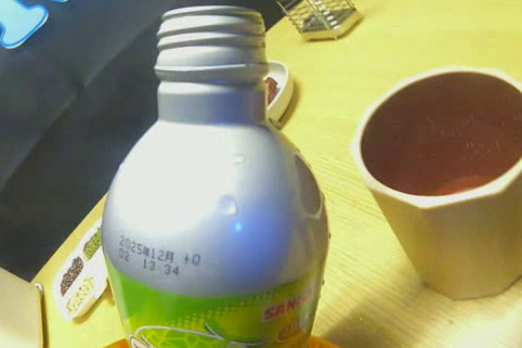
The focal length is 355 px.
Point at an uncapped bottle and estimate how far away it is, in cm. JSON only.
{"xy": [215, 229], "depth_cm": 7.3}
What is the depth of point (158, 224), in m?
0.075
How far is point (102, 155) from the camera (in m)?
0.662
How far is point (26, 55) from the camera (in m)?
0.535
